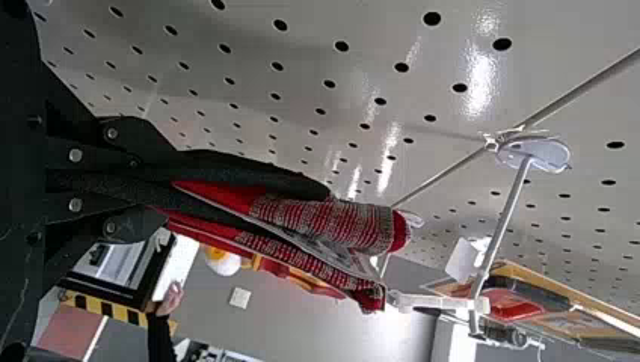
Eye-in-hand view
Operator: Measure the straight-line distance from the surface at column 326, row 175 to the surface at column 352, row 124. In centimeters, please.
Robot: 10.1 cm
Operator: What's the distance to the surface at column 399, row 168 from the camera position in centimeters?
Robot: 24.7 cm
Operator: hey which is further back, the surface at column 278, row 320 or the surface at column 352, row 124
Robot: the surface at column 278, row 320
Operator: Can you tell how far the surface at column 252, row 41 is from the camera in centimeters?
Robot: 16.1 cm
